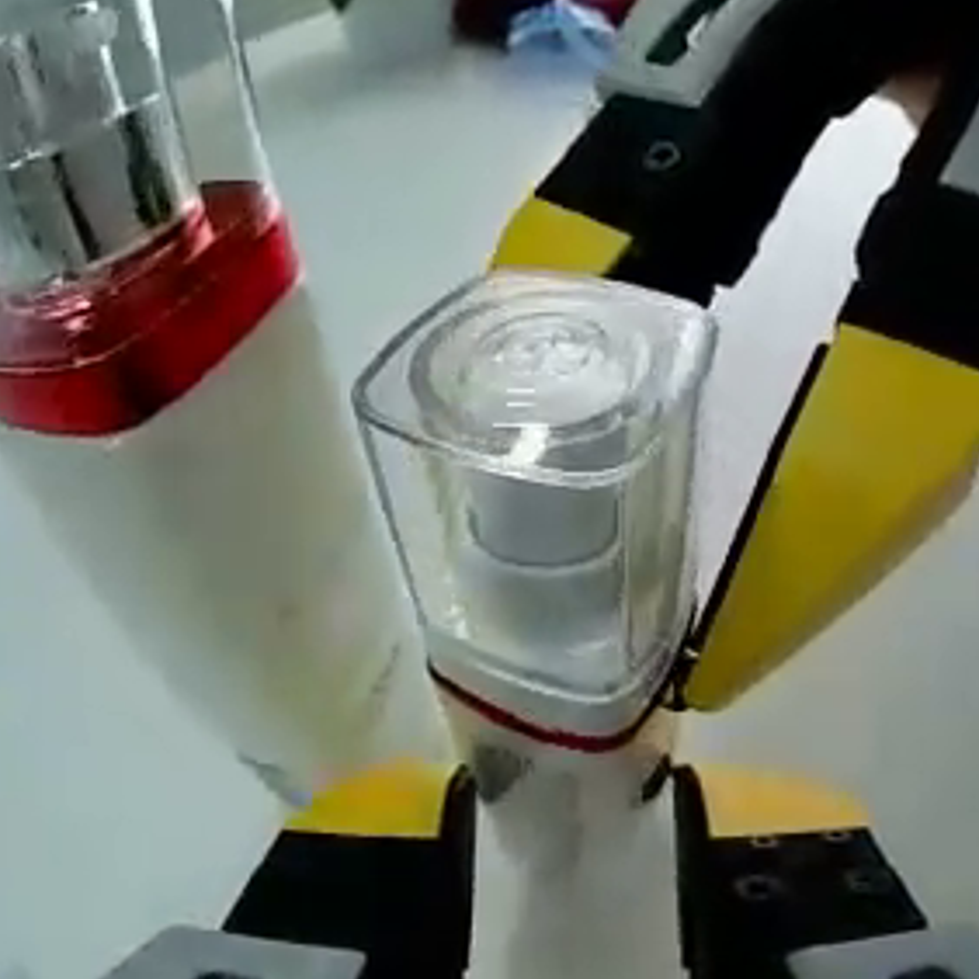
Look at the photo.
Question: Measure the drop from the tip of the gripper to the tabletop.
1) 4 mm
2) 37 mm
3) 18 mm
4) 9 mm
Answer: 2

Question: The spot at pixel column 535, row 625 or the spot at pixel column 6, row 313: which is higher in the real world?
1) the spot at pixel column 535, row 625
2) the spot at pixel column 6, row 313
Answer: 2

